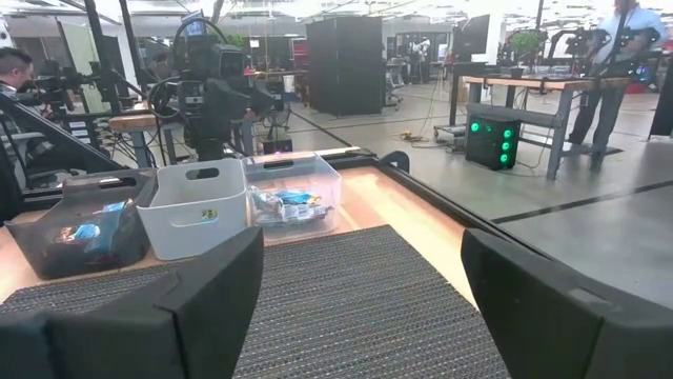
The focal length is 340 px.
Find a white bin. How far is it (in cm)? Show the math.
Pixel: (200, 227)
Opposite edges: (140, 217), (248, 200)
Span in pixels = sqrt((248 - 140)**2 + (217 - 200)**2) = 109 px
Actual span ~ 13.2 cm
Distance = focal length * actual span / span in pixels = 340 * 13.2 / 109 = 41.2 cm
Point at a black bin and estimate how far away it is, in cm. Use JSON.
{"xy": [42, 247], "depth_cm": 40.2}
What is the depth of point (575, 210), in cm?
243.0
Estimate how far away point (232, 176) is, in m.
0.616
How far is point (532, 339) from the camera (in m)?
0.074
